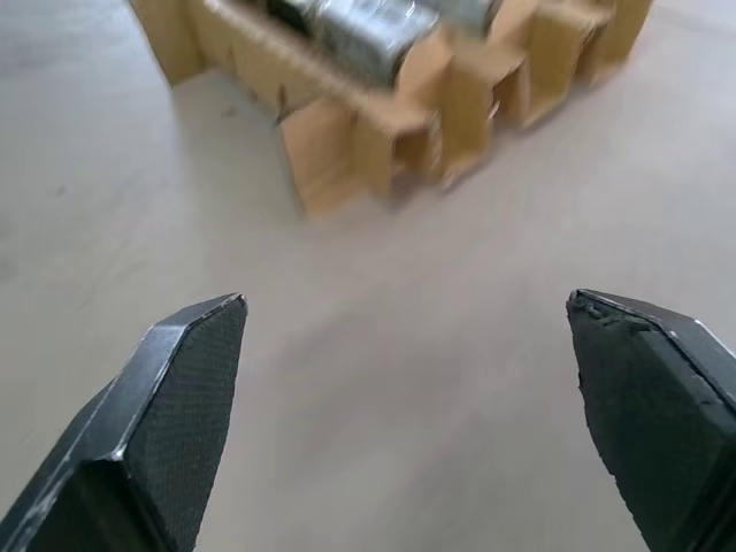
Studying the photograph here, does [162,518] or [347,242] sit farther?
[347,242]

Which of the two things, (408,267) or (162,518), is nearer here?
(162,518)

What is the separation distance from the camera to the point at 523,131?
0.177 metres

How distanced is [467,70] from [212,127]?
117 millimetres

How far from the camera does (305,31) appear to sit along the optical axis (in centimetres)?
18.0

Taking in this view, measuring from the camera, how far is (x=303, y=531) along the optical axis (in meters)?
0.095

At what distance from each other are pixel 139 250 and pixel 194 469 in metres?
0.115

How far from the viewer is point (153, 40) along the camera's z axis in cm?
22.0

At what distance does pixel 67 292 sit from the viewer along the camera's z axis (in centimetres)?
15.5

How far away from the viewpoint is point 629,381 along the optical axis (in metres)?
0.075

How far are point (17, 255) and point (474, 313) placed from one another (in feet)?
0.545

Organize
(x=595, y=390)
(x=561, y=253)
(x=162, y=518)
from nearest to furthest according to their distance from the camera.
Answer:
(x=162, y=518) → (x=595, y=390) → (x=561, y=253)

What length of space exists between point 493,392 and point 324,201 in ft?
0.301

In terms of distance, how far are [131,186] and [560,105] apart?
0.587ft

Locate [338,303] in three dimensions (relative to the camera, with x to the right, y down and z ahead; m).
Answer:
(-0.007, 0.009, 0.140)

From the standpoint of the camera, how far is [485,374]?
11.5 cm

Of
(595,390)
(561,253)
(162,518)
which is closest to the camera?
(162,518)

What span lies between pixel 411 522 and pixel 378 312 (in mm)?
58

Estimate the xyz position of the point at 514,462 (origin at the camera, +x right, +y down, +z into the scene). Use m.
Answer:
(0.032, 0.040, 0.095)

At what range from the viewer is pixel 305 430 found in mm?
107

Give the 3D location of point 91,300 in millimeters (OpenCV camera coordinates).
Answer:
(-91, 9, 152)

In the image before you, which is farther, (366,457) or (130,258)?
(130,258)

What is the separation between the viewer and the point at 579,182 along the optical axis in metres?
0.159
